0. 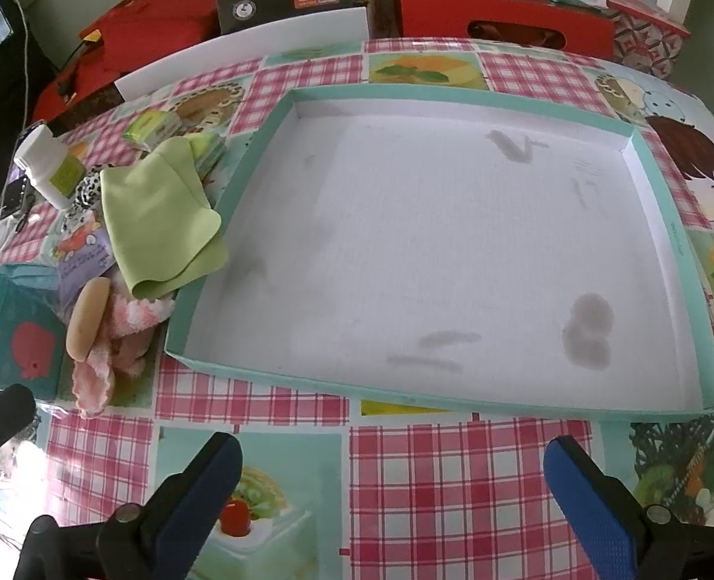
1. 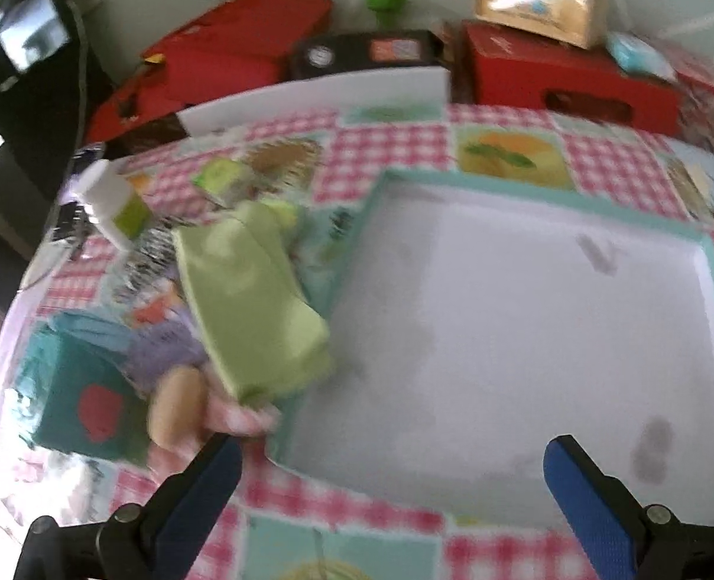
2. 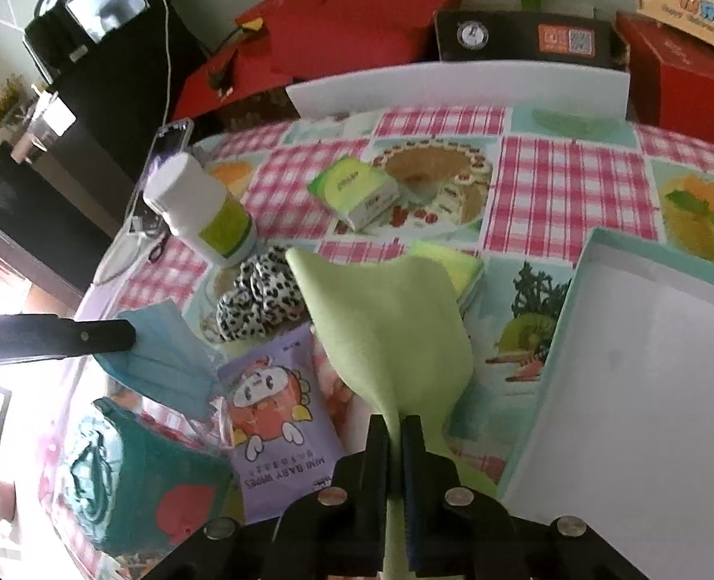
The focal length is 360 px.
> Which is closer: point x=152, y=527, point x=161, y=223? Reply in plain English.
That would be point x=152, y=527.
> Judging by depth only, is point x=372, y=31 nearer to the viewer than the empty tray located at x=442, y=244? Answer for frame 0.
no
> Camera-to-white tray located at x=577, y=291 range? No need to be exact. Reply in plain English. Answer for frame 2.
About 0.17m.
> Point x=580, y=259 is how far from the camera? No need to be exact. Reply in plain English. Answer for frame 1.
0.23m or so.
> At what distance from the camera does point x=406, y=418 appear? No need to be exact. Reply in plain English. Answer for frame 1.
I'd say 0.20m.
